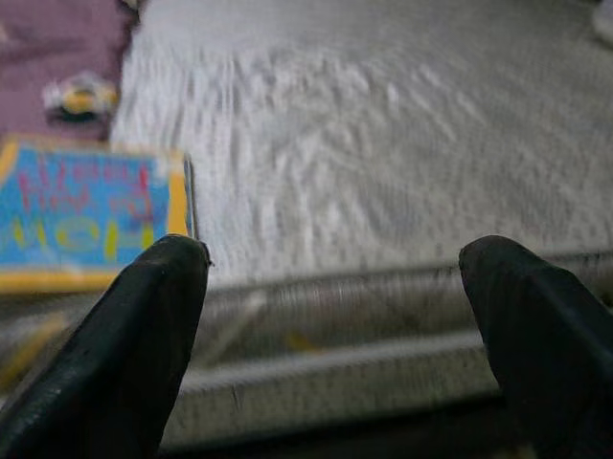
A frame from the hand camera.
In the real scene, the point at (414, 124) and the point at (399, 399) are separated by 334 mm, point to point.
Of the point at (144, 160) and the point at (522, 321), the one in front from the camera's view is the point at (522, 321).
The point at (72, 141) and the point at (450, 375) sit about 459 mm from each other.
Straight-line distance, the point at (522, 321) to the point at (259, 362): 268 mm.
The range from the camera to the point at (72, 141) is 418 mm.
The scene depth at the point at (259, 362) is 314 mm.
